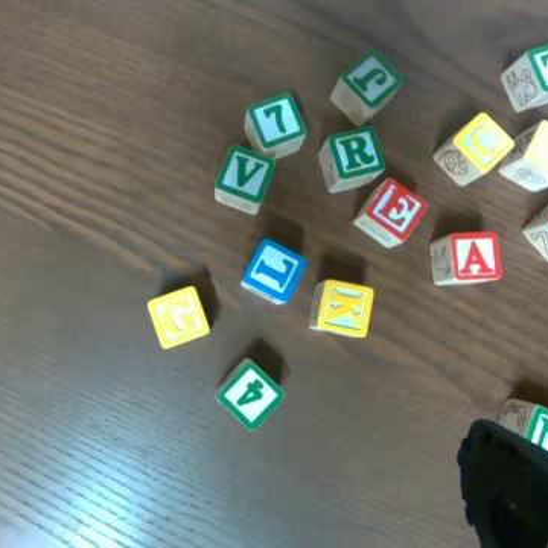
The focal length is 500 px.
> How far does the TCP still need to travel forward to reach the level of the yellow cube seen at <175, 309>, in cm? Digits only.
18.4
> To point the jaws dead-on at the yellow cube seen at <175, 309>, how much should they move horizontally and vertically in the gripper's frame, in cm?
2.5 left and 7.6 down
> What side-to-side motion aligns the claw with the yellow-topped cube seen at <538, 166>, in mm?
200 right
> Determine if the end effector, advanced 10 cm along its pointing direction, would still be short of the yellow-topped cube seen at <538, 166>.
yes
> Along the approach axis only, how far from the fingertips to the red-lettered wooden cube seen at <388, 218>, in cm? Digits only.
21.5
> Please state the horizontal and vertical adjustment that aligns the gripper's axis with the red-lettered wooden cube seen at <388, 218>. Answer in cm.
10.4 right and 3.0 down
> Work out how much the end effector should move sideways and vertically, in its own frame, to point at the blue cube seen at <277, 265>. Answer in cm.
3.6 right and 5.4 down
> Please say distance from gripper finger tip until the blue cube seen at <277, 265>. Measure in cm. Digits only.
20.9
